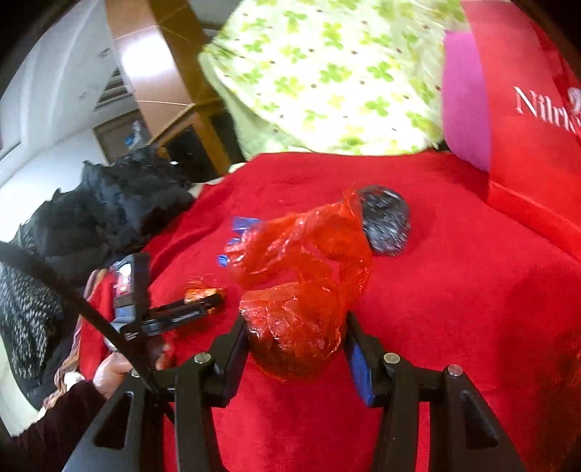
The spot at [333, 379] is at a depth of 0.175 meters.
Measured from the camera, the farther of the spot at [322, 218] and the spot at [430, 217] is the spot at [430, 217].
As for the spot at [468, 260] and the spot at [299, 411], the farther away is the spot at [468, 260].
